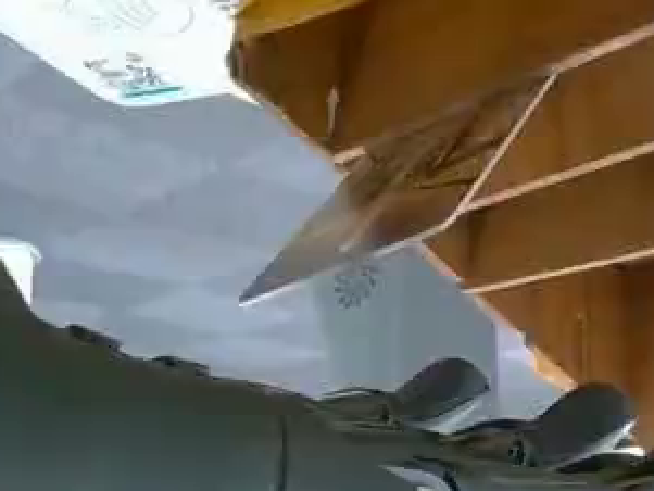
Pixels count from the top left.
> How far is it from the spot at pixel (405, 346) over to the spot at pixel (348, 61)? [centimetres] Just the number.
112.0
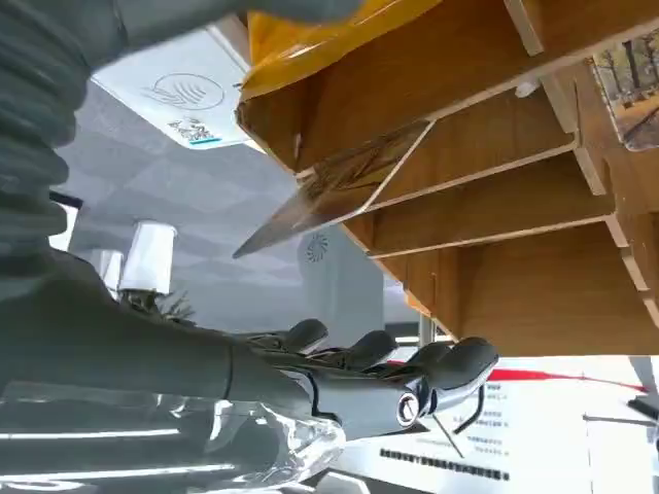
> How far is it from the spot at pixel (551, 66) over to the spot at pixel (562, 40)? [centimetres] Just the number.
0.6
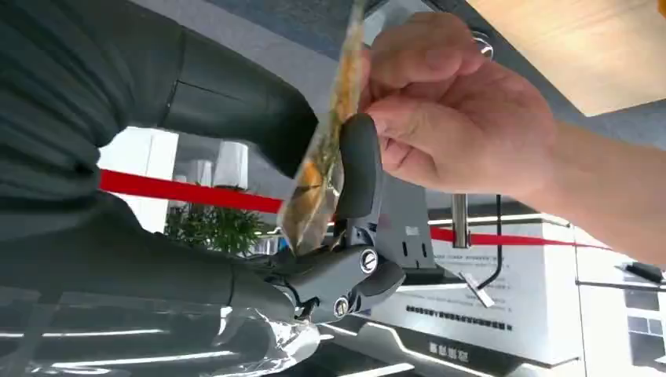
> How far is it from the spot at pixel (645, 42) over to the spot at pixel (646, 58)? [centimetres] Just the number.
3.3
